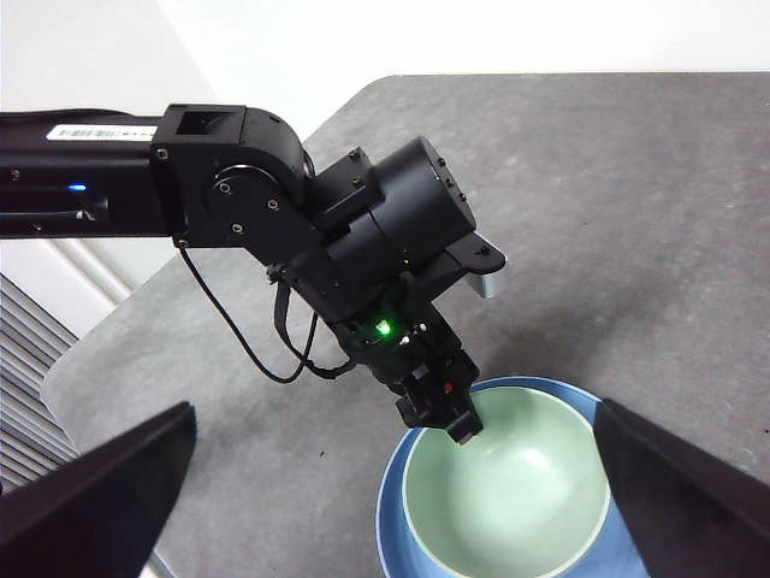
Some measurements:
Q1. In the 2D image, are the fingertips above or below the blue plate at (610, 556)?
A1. In the 2D image, the fingertips are above the blue plate at (610, 556).

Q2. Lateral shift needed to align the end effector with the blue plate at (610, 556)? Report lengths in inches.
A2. The TCP must translate sideways to align with the blue plate at (610, 556), by 5.5 in to the right.

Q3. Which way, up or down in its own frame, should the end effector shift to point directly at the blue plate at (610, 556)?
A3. For pointing at the blue plate at (610, 556), the required vertical shift in the tool frame is down.

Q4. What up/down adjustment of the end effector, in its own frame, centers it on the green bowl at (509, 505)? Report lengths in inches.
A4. In the end effector's frame, the vertical correction needed to align with the green bowl at (509, 505) is 8.5 in down.

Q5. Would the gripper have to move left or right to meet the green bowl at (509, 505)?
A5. In the photo, the green bowl at (509, 505) is found to the right of the gripper.

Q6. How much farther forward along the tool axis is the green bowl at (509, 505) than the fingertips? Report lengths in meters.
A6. To be level with the green bowl at (509, 505), the gripper must still advance 0.205 m.

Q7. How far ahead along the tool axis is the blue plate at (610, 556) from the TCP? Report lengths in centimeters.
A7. Along the tool axis, the blue plate at (610, 556) sits beyond the tool tip by 16.4 cm.

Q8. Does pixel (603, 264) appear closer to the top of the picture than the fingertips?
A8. Yes.

